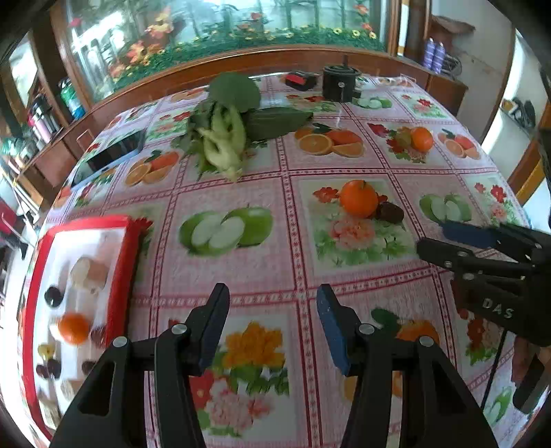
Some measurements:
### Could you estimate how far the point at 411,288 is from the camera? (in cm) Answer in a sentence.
Along the camera's viewing axis, the point at 411,288 is 14.2cm out.

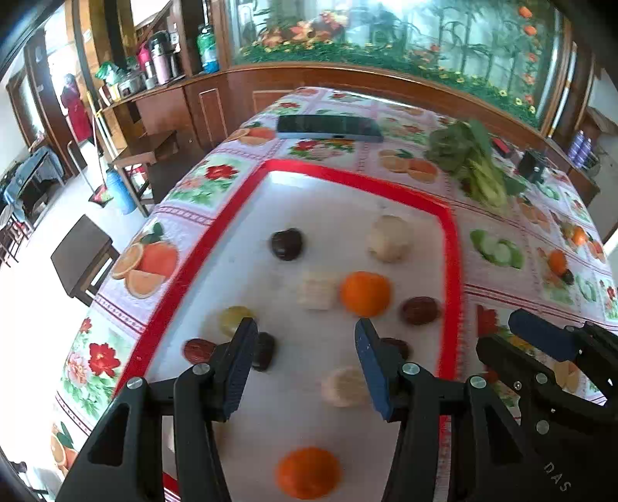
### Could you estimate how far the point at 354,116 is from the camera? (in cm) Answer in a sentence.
Along the camera's viewing axis, the point at 354,116 is 37.5cm out.

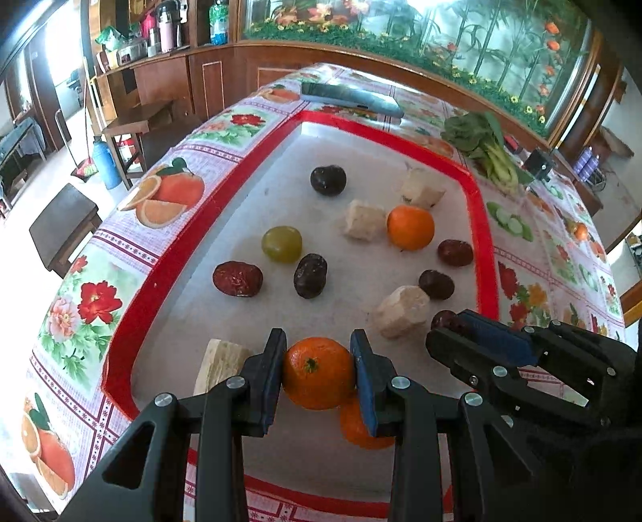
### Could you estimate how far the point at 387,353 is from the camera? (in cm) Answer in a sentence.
Along the camera's viewing axis, the point at 387,353 is 13.8cm out.

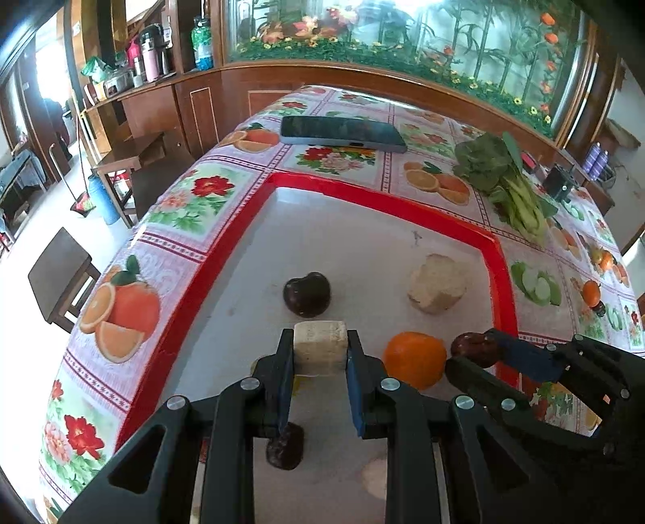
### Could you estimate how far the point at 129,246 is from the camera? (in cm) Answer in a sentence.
Along the camera's viewing axis, the point at 129,246 is 16.9cm out.

